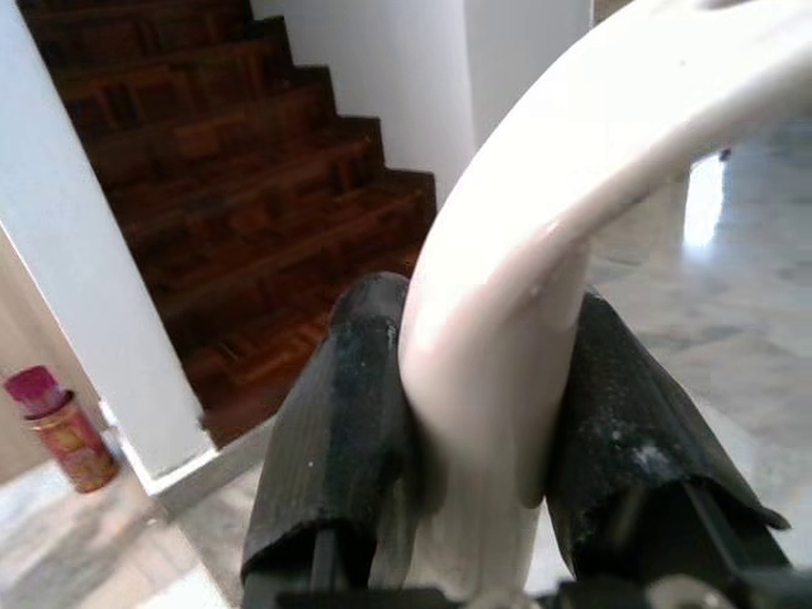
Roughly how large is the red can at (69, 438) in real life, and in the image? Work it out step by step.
True size ≈ 30.8 cm
Edge pixels: (26, 370), (100, 486)
Size in pixels = √((100 - 26)² + (486 - 370)²) = 138 px
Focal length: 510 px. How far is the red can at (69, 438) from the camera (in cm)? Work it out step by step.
Distance from the camera = focal length × true size / size in pixels = 510 × 30.8 / 138 = 113.8 cm
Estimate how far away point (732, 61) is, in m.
0.065
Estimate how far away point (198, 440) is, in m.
1.056
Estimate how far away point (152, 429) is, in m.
0.987
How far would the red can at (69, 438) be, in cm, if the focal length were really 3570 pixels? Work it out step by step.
Distance from the camera = focal length × true size / size in pixels = 3570 × 30.8 / 138 = 796.8 cm
